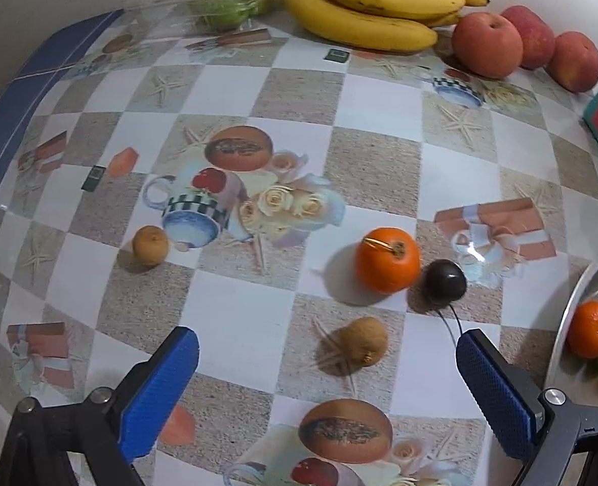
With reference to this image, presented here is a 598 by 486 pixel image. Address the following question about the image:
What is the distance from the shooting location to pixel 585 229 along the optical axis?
0.17 metres

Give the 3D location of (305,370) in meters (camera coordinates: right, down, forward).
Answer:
(0.003, 0.071, 0.163)

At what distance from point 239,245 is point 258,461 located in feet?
0.43

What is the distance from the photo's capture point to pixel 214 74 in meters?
0.24

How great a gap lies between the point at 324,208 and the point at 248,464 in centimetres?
16.4

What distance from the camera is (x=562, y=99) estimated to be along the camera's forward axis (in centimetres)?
22.5

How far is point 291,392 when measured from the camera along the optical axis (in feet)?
0.52

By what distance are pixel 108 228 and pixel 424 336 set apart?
22.8 centimetres

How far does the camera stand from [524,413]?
0.06 meters

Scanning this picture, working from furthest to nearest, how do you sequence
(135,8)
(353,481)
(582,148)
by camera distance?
(135,8) > (582,148) > (353,481)

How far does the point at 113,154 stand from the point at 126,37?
8.77 inches

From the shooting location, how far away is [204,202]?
202mm

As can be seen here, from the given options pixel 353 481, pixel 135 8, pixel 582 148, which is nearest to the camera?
pixel 353 481

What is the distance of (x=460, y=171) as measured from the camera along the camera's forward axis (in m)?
0.20

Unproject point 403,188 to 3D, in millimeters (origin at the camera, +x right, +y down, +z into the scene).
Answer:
(69, -36, 195)

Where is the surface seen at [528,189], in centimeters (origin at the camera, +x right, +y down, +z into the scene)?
(17.5, -4.1, 18.8)

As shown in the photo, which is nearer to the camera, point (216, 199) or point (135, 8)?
point (216, 199)

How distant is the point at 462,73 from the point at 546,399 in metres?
0.28

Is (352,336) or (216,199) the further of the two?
(216,199)

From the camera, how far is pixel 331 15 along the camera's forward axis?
230 millimetres

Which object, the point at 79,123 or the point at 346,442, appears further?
the point at 79,123

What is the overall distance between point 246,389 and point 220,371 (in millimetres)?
18

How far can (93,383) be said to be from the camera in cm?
16.4
